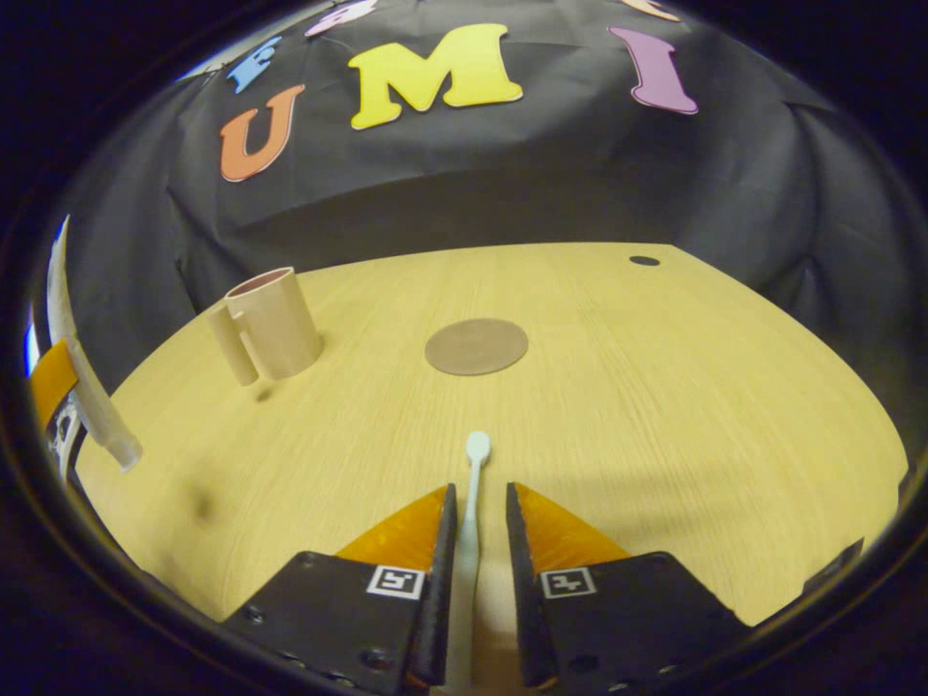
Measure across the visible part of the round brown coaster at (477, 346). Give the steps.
Real size ≈ 8.7 cm
Edge pixels: (425, 346), (527, 346)
Size in pixels = 527 − 425 = 102 px
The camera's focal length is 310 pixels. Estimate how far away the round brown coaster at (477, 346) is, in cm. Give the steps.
Depth = focal length × real size ÷ size in pixels = 310 × 8.7 ÷ 102 = 26.4 cm
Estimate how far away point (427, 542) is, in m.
0.091
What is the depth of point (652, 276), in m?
0.387
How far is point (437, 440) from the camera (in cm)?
17.4
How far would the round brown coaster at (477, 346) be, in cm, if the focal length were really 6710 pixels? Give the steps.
Depth = focal length × real size ÷ size in pixels = 6710 × 8.7 ÷ 102 = 572.3 cm
